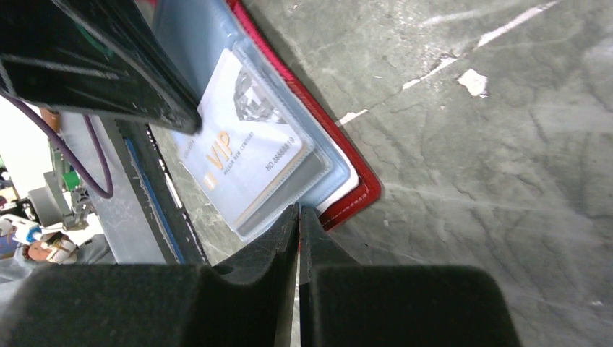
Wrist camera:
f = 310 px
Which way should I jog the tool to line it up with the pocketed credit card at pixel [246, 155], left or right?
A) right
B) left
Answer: B) left
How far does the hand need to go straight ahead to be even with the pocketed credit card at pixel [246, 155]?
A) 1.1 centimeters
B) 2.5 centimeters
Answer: B) 2.5 centimeters
